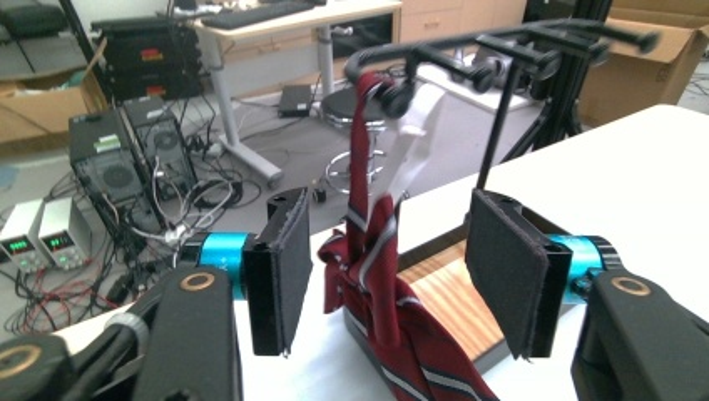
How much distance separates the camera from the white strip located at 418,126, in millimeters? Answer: 166
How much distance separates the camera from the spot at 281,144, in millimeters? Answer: 1874
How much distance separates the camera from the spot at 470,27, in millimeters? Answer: 2946
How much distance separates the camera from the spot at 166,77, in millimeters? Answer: 2303
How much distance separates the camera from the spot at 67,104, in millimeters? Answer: 1767
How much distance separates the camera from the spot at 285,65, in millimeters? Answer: 1754
